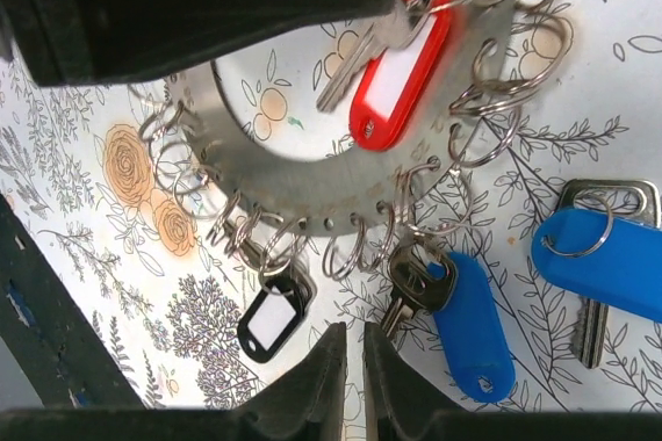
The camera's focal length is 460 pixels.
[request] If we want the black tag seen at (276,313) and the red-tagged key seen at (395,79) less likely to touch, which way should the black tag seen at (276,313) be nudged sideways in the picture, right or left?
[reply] Left
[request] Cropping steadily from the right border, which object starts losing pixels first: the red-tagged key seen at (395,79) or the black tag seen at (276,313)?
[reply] The red-tagged key
